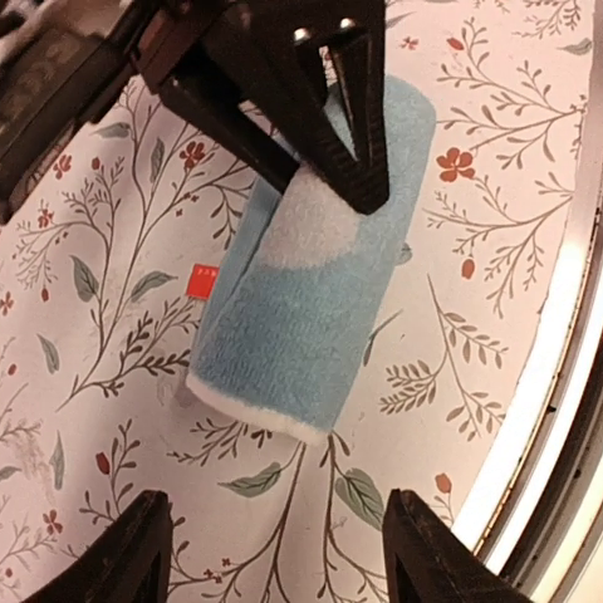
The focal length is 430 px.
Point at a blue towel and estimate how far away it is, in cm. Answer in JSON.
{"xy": [289, 314], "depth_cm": 12.5}
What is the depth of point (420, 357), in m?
0.163
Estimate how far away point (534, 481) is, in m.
0.144
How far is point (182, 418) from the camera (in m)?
0.182
